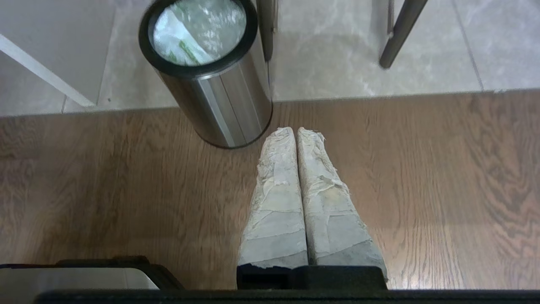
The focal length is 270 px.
Give me the direct distance from the spot at x=107, y=100 to the steel bin near x=223, y=101.
A: 30 centimetres
B: 49 centimetres
-> B
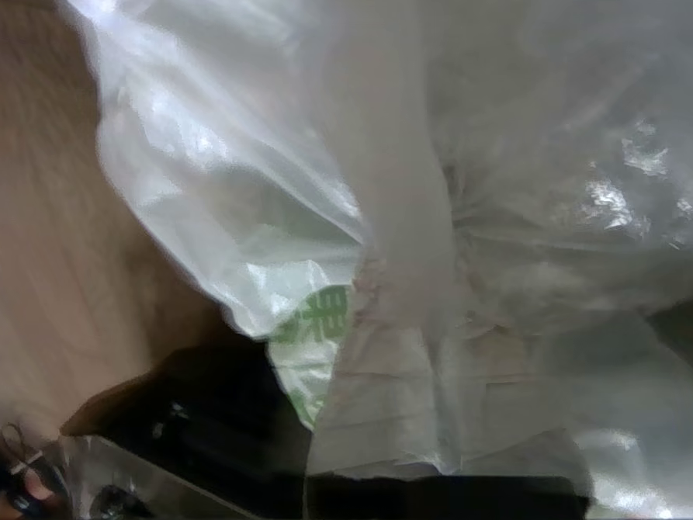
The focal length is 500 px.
Give me the direct distance from the spot at x=57, y=413 to the spot at x=46, y=212.
A: 37 centimetres
B: 63 centimetres
-> B
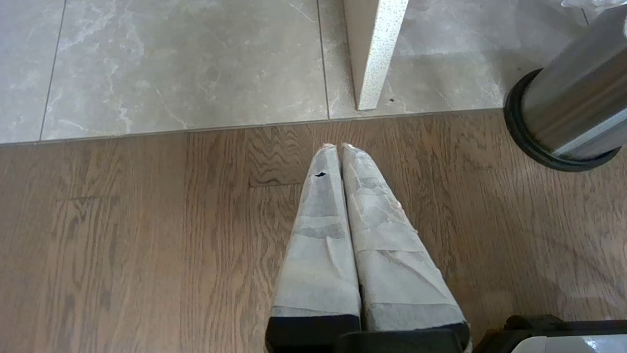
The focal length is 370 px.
Give me the direct distance from the spot at x=99, y=107 to the spot at x=547, y=97.
A: 90 centimetres
B: 61 centimetres
-> A
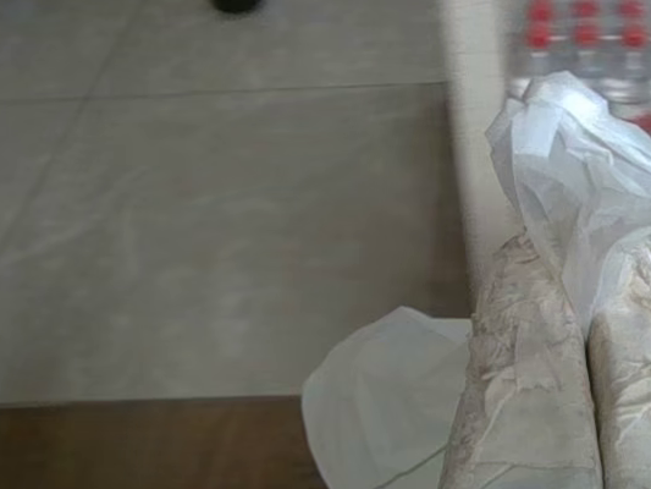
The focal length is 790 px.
Give me the direct distance from the spot at x=292, y=336 to the spot at x=257, y=391.
A: 5 centimetres
B: 9 centimetres
C: 3 centimetres
D: 13 centimetres
-> B
